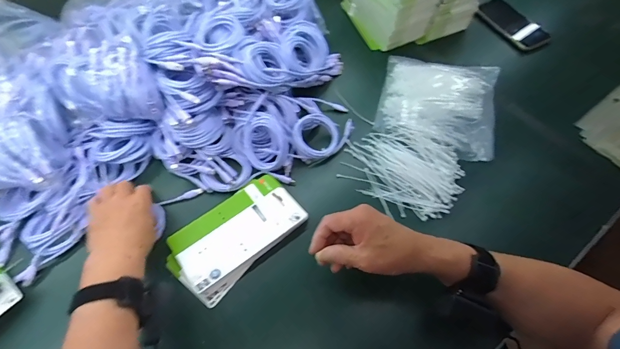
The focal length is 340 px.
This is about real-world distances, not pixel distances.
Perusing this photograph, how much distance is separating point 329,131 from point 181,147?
249mm

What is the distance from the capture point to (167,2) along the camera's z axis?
0.621 m

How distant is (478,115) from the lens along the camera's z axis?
58.4 centimetres

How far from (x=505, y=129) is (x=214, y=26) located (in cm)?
53.0

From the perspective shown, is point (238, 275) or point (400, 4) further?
point (400, 4)

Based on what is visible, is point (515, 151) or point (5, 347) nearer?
point (5, 347)

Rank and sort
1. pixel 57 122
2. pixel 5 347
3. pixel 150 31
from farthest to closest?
pixel 150 31
pixel 57 122
pixel 5 347

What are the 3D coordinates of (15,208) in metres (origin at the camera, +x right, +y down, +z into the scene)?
(-0.448, 0.051, 0.519)

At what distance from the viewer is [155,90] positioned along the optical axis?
0.537 meters

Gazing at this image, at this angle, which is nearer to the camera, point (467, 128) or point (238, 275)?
point (238, 275)

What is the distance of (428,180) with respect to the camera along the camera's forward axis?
1.757ft

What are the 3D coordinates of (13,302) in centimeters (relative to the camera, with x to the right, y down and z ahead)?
(-40.2, 17.4, 46.3)

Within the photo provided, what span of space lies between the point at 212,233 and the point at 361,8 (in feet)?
1.830

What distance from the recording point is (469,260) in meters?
0.389

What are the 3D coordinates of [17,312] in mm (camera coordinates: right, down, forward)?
(-407, 192, 475)

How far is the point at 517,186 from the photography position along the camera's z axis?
1.979ft

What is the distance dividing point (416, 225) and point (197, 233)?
0.329 metres

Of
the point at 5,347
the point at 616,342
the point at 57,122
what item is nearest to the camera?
the point at 616,342

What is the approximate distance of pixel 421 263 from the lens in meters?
0.385

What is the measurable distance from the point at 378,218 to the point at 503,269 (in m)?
0.155

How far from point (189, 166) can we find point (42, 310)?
0.967 feet

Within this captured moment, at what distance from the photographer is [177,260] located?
1.606ft

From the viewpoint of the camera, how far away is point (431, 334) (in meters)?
0.438
